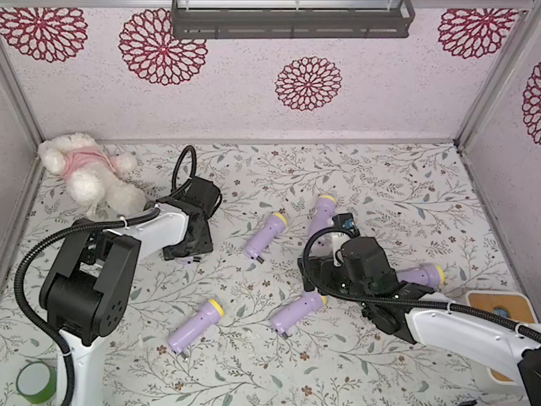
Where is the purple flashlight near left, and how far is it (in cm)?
(212, 311), 88.9 cm
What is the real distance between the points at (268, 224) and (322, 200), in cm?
14.9
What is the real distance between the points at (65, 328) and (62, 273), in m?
0.079
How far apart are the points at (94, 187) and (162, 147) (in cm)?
33.3
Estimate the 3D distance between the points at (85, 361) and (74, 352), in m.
0.018
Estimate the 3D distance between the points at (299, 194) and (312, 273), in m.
0.341
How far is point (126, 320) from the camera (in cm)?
91.1
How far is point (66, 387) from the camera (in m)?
0.586
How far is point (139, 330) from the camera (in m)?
0.903
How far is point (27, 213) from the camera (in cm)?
110.8
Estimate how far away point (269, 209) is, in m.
1.096
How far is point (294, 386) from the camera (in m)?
0.834
